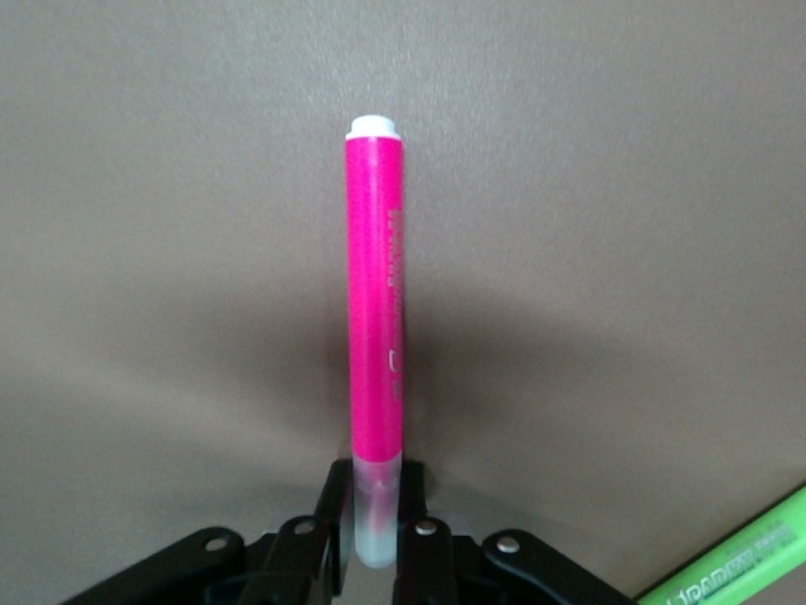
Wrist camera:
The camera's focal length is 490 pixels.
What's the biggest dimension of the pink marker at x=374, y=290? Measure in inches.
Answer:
5.1 inches end to end.
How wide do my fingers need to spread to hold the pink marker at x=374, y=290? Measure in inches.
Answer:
Maybe 0.6 inches.
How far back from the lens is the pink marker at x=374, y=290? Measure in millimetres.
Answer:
I'd estimate 128 millimetres.
